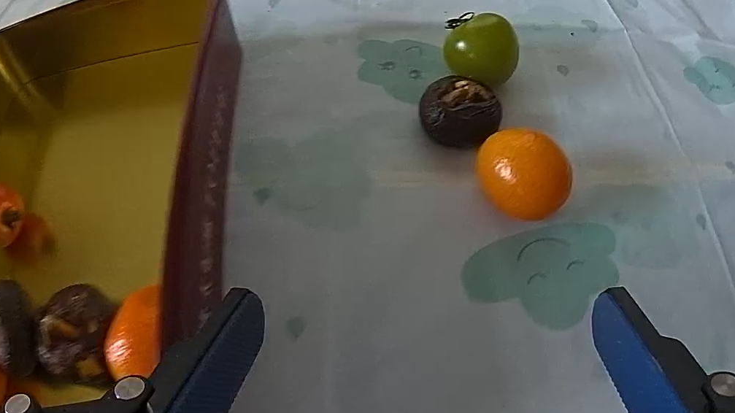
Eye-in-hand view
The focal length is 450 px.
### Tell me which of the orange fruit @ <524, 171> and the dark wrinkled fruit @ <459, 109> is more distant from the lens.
the dark wrinkled fruit

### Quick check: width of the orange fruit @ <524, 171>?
38mm

